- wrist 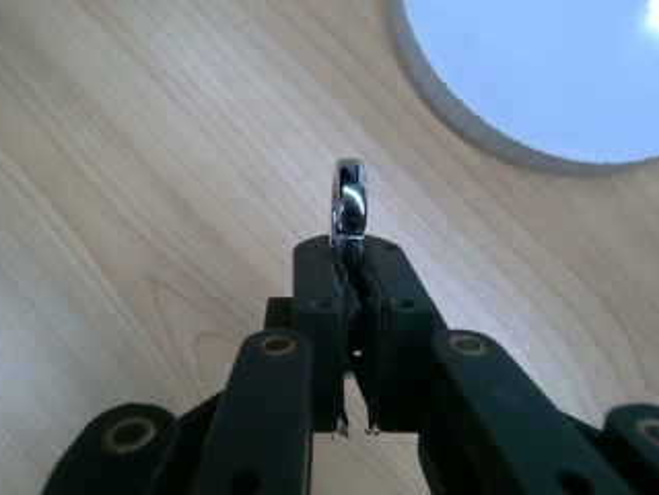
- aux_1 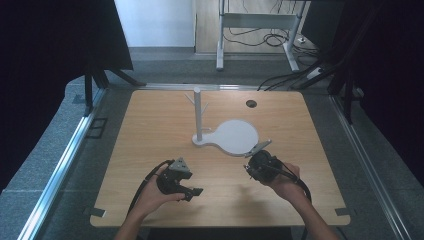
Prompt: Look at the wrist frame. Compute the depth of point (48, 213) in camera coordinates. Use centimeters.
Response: 17.4 cm

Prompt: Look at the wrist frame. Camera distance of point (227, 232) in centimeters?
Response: 18.2 cm

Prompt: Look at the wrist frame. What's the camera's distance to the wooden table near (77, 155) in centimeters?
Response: 17.9 cm

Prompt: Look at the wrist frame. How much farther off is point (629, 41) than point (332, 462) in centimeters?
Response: 4.0 cm

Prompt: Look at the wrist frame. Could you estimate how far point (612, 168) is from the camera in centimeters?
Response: 20.3 cm

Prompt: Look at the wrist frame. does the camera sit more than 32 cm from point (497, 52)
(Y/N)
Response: N

